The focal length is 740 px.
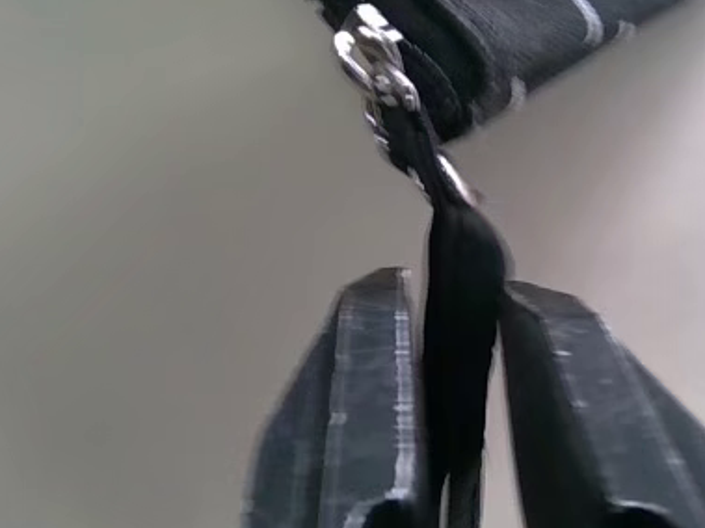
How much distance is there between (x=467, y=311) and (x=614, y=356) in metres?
0.021

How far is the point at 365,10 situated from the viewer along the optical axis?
0.316ft

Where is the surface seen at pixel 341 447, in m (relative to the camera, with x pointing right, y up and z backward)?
(-0.001, -0.015, -0.064)

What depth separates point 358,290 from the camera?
0.088 metres

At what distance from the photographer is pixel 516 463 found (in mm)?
84

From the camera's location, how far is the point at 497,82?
0.319ft

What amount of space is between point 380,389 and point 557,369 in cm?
1.7

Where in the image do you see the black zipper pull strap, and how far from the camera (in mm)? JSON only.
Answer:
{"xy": [460, 281], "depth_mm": 89}

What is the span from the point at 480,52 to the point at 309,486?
62 mm

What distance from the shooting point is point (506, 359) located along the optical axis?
0.087 meters

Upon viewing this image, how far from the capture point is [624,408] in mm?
66

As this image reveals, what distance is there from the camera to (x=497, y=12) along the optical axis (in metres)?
0.104

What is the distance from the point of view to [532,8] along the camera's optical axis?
11.2 centimetres

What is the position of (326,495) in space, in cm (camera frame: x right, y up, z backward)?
(-0.2, -1.8, -6.0)

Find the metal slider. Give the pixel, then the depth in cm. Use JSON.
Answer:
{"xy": [374, 69], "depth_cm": 9.3}
